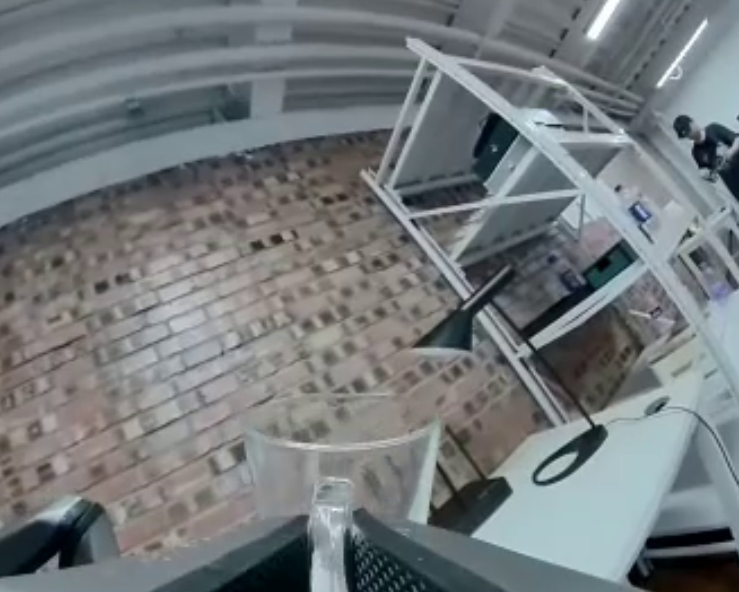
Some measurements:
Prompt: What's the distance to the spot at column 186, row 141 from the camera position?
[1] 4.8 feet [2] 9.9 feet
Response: 1

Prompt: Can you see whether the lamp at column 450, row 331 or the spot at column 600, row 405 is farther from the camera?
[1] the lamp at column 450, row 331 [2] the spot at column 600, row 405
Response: 2

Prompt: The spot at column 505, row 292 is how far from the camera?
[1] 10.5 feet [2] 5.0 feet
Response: 2

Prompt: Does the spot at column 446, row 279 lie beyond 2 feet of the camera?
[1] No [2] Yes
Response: 2

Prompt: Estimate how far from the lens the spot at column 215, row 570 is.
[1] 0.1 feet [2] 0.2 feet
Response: 2

